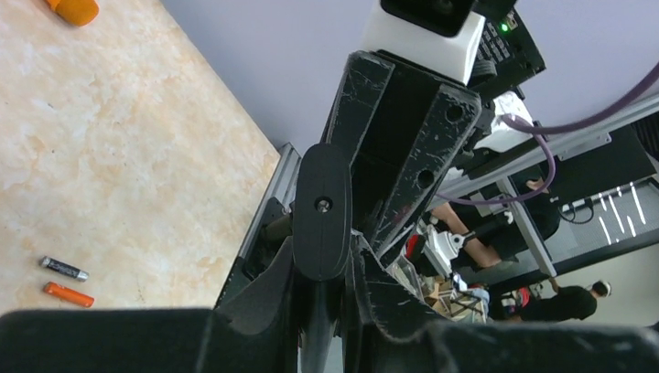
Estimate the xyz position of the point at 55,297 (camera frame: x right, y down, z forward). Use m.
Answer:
(-0.251, 0.102, 0.355)

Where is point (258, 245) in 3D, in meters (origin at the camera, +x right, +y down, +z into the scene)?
(-0.116, 0.097, 0.645)

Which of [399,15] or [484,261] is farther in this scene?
[484,261]

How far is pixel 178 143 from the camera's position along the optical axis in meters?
0.598

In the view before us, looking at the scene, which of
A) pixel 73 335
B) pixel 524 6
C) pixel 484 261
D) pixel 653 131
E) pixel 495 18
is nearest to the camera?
pixel 73 335

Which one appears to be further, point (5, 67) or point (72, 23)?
point (72, 23)

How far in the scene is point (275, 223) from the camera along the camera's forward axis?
665 millimetres

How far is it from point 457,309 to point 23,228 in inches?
125.65

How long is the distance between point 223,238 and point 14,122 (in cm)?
29.1

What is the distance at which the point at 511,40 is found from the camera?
9.53 inches

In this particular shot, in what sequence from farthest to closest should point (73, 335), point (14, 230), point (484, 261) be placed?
point (484, 261) → point (14, 230) → point (73, 335)

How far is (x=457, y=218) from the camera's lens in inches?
61.99

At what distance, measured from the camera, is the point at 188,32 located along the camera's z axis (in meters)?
0.802

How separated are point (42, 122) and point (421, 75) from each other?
1.383 feet

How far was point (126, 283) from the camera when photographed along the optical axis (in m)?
0.422

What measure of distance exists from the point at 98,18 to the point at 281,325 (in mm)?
636

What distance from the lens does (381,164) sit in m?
0.200

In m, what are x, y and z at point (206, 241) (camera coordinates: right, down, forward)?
(-0.174, 0.078, 0.556)

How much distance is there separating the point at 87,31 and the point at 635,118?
3.266 ft

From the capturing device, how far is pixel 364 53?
0.626 ft

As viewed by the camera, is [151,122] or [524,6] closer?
[151,122]

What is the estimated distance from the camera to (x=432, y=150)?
186 mm

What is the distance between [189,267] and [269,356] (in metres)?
0.481
